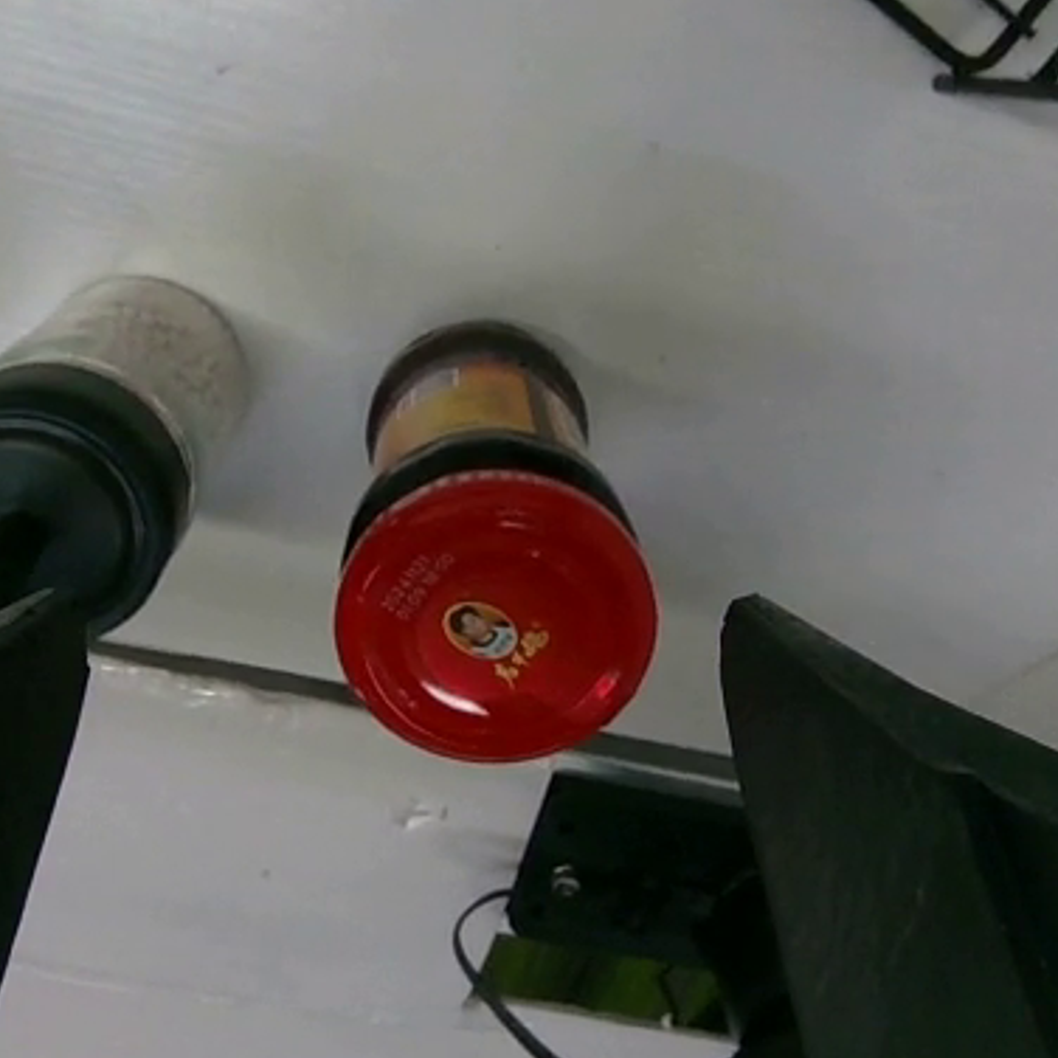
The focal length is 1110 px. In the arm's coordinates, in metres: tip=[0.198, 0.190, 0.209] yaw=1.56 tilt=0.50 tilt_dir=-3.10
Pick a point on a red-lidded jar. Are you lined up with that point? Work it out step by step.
Red-lidded jar: pixel (493, 600)
Where the gripper would land: (445, 305)
Gap right in the image ≈ 0.013 m
Gap up in the image ≈ -0.031 m
Image right, in the arm's axes = (cos(yaw), sin(yaw)) = (cos(1.56), sin(1.56)) = (0.011, 1.000)
Image up, in the arm's axes = (-sin(yaw), cos(yaw)) = (-1.000, 0.011)
Move = gap right × image right + gap up × image up = 0.013 × (0.011, 1.000) + (-0.031) × (-1.000, 0.011) = (0.031, 0.013) m
Target = tip + move = (0.198, 0.190) + (0.031, 0.013) = (0.229, 0.203) m
Length of the move = √(0.031² + 0.013²) = 0.034 m
Lined up (within 0.02 m)? 0.034 ≥ 0.02, so no
